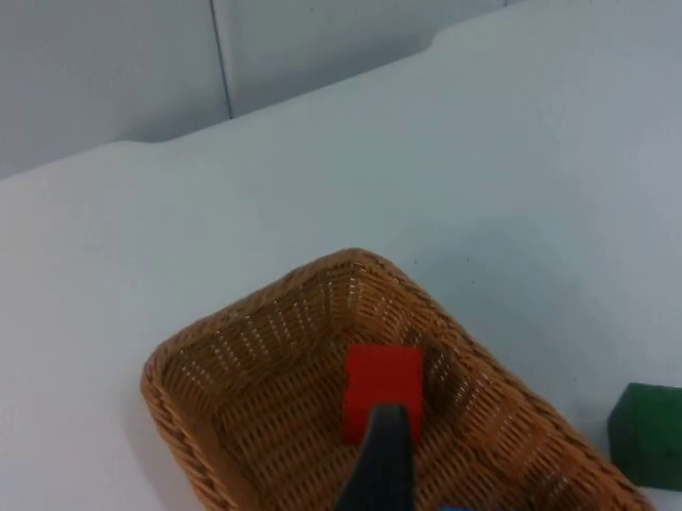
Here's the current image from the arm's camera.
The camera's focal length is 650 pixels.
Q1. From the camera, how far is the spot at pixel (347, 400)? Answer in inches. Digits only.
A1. 16.2

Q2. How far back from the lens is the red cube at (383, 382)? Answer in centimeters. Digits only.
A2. 41.9

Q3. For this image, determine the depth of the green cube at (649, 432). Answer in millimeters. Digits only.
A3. 408

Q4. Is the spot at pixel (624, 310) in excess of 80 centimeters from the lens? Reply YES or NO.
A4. NO

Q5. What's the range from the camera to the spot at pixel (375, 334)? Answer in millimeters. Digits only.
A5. 500

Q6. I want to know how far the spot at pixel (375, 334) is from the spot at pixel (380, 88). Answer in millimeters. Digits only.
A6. 359

